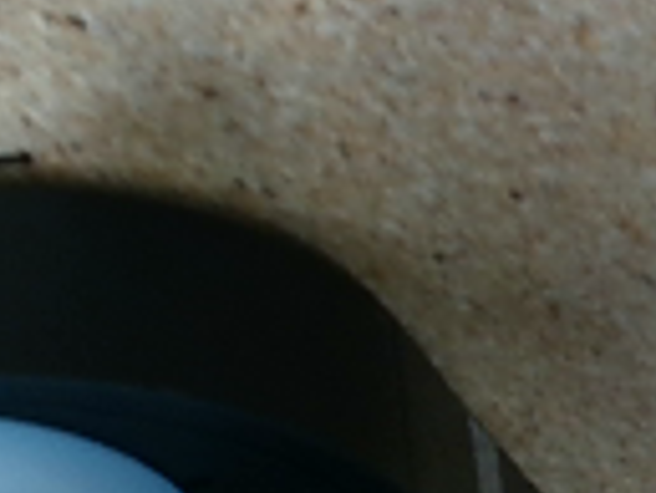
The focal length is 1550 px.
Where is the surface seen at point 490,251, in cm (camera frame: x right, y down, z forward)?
(2.0, 0.1, 19.4)

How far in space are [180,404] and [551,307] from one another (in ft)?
0.200

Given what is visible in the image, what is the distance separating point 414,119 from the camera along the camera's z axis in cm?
17.4

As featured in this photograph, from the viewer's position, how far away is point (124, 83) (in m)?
0.167

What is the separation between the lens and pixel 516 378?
0.711ft

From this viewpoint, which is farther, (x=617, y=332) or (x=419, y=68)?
(x=617, y=332)

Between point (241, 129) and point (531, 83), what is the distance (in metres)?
0.032

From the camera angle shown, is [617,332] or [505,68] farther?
[617,332]

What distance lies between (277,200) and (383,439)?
0.101 ft

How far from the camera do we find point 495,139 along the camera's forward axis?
0.178m

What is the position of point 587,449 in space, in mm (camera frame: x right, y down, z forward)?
(38, 30, 233)

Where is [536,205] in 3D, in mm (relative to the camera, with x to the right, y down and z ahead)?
(25, -5, 188)

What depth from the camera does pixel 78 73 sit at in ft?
0.543

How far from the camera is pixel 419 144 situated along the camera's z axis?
0.178m

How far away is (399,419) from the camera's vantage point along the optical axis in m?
0.187

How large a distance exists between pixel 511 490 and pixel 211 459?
0.066m

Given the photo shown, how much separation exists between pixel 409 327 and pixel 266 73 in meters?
0.051

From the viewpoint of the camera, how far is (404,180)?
0.599 feet

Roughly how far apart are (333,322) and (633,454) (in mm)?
71

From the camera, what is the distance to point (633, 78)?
17.2 centimetres
